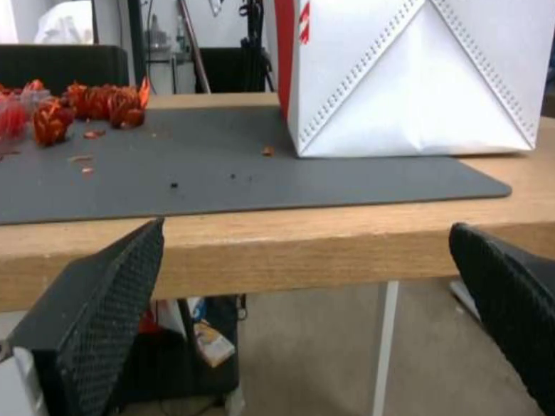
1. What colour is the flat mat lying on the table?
The mat is dark grey.
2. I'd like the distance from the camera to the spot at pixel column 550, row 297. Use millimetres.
79
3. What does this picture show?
It shows a robot gripper's view of a wooden table with a grey mat, a white and red paper bag and some reddish-orange pieces on it.
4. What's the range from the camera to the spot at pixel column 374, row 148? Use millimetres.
271
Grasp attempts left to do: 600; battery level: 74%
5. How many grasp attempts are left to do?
600 grasp attempts.
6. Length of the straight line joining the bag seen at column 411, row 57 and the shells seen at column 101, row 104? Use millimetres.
391
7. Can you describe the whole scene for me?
A wooden table holds a dark grey mat with a large white and red paper bag on the right and a cluster of reddish-orange pieces on the left. Two dark textured gripper fingers reach in from the lower left and right edges. Below and behind the table are a pale floor, a light-coloured table leg and some assorted clutter.
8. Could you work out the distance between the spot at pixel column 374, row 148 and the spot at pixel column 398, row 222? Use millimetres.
111
